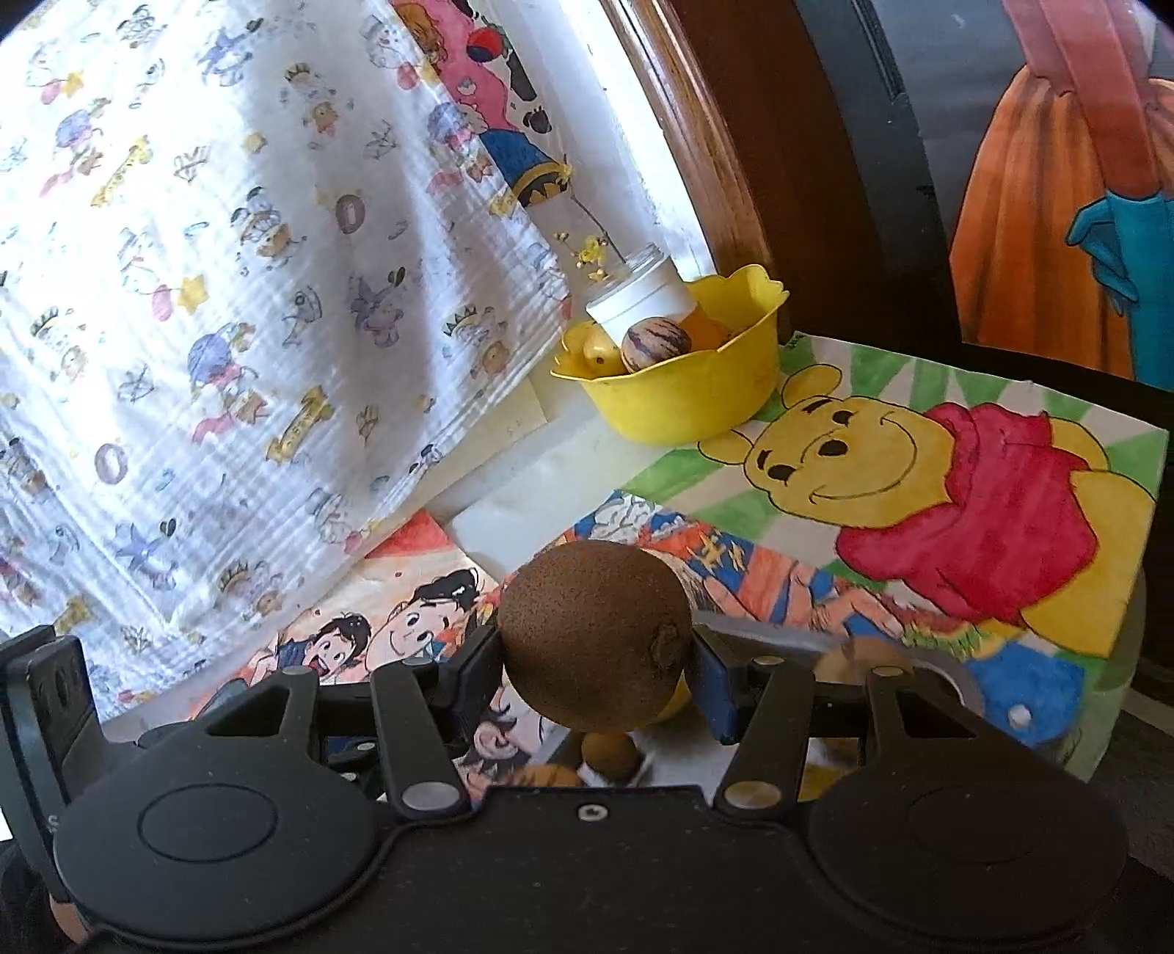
Q1. To pick up the brown kiwi at x=596, y=621, how wide is it across?
A1. approximately 45mm

Q2. Depth to the red shirt at x=1012, y=534, please.
A2. approximately 255mm

Q3. Say the depth of the yellow bowl at x=687, y=398.
A3. approximately 406mm

